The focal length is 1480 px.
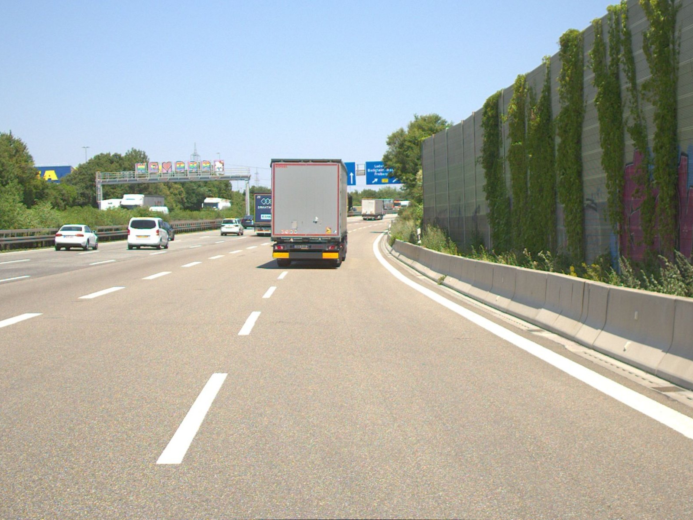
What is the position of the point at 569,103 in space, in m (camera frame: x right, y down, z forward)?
(5.16, -3.60, 34.33)

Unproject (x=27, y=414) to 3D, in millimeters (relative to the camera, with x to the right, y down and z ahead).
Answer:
(-2672, 1284, 12454)

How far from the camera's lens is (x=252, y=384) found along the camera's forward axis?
1478 cm

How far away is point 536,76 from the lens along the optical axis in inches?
1538

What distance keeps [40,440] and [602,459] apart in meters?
4.04

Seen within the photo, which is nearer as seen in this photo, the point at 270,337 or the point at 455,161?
the point at 270,337

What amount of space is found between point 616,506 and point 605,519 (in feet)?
1.32

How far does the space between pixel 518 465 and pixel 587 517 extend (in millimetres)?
1911

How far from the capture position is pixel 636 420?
1210 cm

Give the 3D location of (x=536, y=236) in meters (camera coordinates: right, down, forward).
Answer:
(4.90, -0.61, 38.21)

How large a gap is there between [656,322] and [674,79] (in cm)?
791

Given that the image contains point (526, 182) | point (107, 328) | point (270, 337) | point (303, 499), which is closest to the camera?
point (303, 499)

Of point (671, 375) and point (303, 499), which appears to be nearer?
point (303, 499)

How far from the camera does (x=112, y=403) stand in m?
13.2

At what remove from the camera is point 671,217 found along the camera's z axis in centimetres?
2351

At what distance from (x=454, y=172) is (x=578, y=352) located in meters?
43.3

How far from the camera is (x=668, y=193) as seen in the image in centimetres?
2469

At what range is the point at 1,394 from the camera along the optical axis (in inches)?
547

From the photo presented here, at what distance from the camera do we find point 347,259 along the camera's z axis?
53.1 m

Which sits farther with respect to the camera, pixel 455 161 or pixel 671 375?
pixel 455 161

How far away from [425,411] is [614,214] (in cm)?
1738

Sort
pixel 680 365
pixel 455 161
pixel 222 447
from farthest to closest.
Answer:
pixel 455 161 > pixel 680 365 > pixel 222 447

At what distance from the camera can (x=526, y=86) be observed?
129 feet
